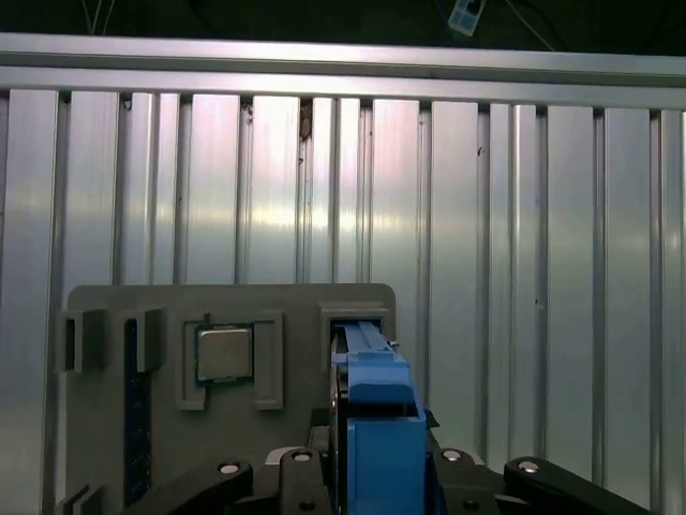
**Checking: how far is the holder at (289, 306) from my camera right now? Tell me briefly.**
The depth is 10.6 inches.

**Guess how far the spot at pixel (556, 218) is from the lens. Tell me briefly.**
About 11.2 inches.

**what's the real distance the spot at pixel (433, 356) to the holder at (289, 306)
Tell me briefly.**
My estimate is 3.9 inches.

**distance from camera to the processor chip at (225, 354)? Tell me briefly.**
It's roughly 10.2 inches from the lens.

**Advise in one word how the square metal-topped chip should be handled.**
Gently

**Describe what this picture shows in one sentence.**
A gripper with blue fingers is positioned over a grey fixture holding a square metal-topped chip, on a ribbed silver metal surface.

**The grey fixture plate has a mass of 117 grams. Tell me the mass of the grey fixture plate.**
The grey fixture plate has a mass of 117 grams.

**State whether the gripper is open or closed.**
The gripper looks closed, with its blue fingers together.

